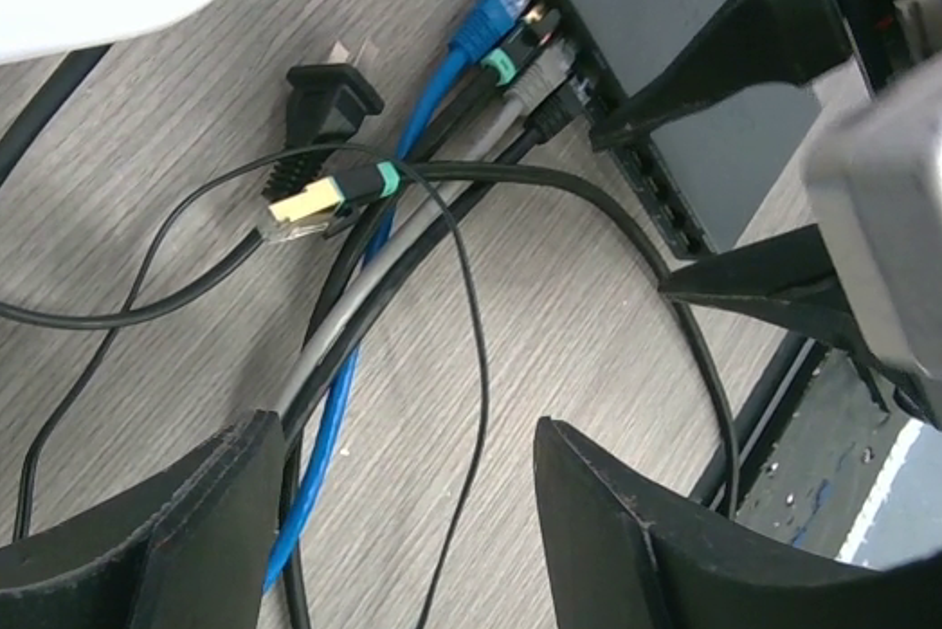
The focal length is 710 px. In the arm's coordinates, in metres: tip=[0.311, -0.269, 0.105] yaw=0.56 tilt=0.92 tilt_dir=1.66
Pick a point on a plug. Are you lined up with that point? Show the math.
Plug: at (334, 96)
Where the gripper would land if it went straight down: (276, 383)
Error right in the picture ≈ 0.013 m
Error up in the picture ≈ 0.084 m
Picture right, in the arm's axes = (cos(yaw), sin(yaw)) = (cos(0.56), sin(0.56)) = (0.847, 0.531)
Picture up, in the arm's axes = (-sin(yaw), cos(yaw)) = (-0.531, 0.847)
Move = error right × picture right + error up × picture up = 0.013 × (0.847, 0.531) + 0.084 × (-0.531, 0.847) = (-0.034, 0.078) m
New position = tip + move = (0.311, -0.269) + (-0.034, 0.078) = (0.277, -0.191) m
Length of the move = √((-0.034)² + 0.078²) = 0.085 m
Lined up (within 0.02 m)? 0.085 ≥ 0.02, so no
